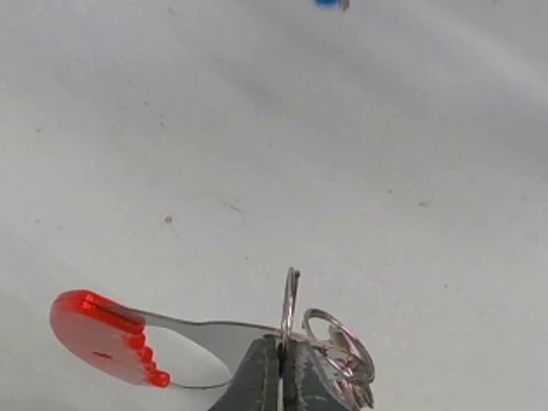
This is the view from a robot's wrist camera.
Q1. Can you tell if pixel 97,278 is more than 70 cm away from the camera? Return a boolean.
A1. false

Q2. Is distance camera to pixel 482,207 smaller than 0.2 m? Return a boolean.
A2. false

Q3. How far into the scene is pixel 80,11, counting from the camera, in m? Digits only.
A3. 0.414

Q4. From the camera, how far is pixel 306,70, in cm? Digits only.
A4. 41.9

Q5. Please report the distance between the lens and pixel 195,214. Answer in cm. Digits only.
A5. 37.3

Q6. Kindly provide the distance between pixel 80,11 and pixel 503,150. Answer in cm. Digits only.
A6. 26.7

